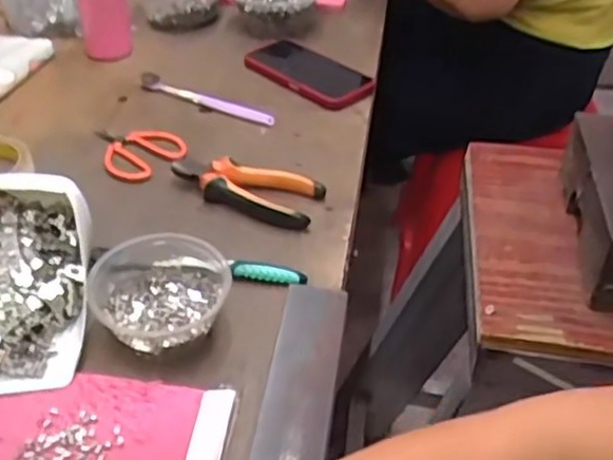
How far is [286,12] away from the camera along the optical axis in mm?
955

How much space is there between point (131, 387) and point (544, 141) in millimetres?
1015

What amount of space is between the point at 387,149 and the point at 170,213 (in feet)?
2.313

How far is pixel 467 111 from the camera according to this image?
1.249 metres

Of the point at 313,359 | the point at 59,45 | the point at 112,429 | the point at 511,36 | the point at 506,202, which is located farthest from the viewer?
the point at 511,36

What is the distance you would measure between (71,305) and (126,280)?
0.182 feet

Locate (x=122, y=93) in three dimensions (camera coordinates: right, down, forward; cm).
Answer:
(-22.3, -16.6, 84.6)

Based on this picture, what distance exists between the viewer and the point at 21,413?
0.494 meters

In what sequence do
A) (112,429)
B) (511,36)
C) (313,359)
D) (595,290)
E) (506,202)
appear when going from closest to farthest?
(112,429), (313,359), (595,290), (506,202), (511,36)

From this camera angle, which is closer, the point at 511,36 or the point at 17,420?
the point at 17,420

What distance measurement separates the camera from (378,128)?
1269 mm

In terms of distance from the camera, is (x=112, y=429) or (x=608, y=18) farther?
(x=608, y=18)

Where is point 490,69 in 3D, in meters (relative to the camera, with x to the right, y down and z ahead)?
(0.300, -0.265, 1.189)

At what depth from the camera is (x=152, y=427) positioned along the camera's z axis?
0.491 meters

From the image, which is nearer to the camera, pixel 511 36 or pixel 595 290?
pixel 595 290

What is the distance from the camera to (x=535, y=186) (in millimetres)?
794

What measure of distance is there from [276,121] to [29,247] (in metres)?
0.341

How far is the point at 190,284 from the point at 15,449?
0.589 feet

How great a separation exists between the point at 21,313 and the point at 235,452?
0.191 m

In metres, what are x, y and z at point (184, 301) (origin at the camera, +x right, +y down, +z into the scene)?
(-0.097, 0.056, 0.565)

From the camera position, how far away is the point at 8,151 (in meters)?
0.723

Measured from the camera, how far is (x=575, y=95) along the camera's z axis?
1258 millimetres

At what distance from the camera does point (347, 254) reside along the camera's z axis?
653 mm
